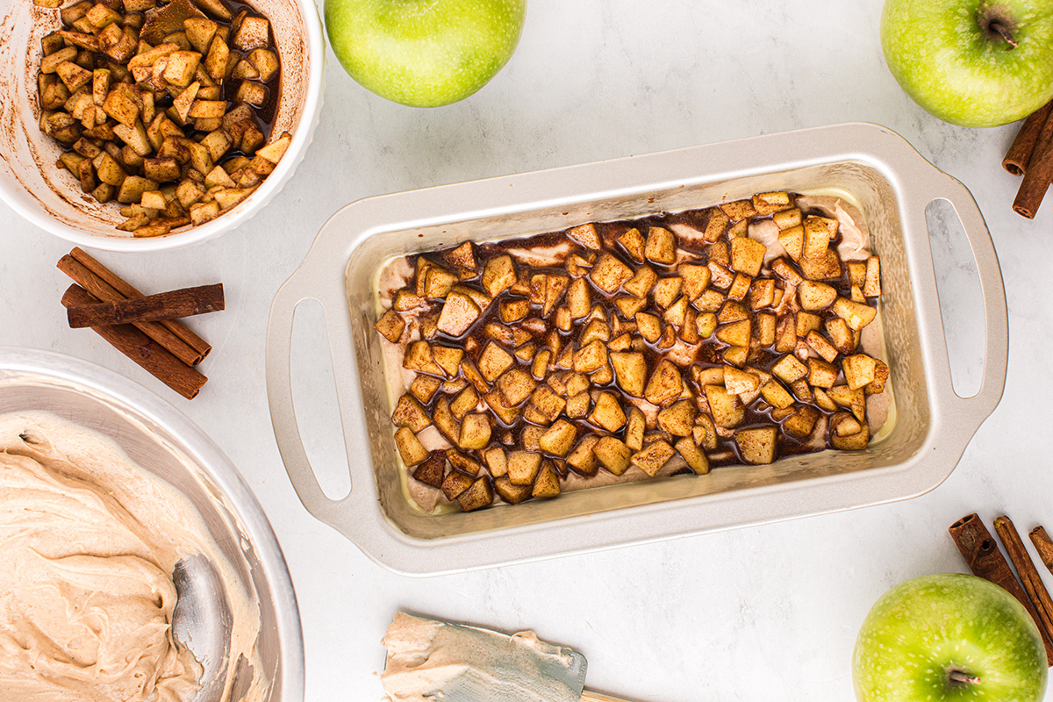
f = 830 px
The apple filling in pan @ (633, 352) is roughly 4in across.
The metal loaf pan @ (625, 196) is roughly 6in across.
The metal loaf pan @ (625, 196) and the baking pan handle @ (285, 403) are 6in apart.
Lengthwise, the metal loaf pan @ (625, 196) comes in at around 12in.
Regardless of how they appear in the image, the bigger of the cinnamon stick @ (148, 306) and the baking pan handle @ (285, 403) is the baking pan handle.
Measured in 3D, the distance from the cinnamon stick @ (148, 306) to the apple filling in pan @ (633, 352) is 9in.
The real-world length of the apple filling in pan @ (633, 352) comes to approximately 9in.
